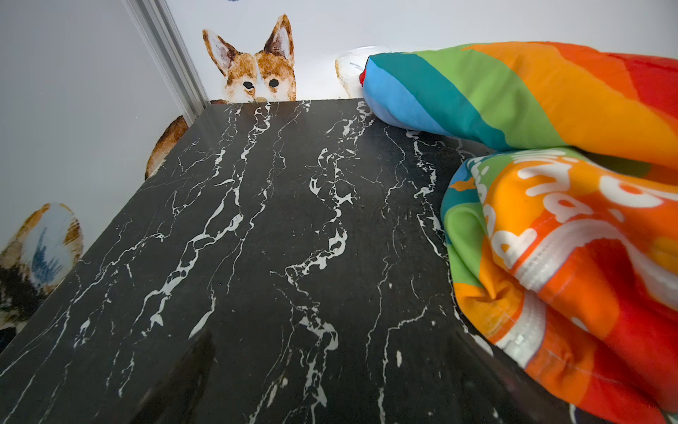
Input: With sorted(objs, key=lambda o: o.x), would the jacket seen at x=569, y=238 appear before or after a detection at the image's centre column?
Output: after
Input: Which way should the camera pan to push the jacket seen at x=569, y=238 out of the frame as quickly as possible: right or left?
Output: left
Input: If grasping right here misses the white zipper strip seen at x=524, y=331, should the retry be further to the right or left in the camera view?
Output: right
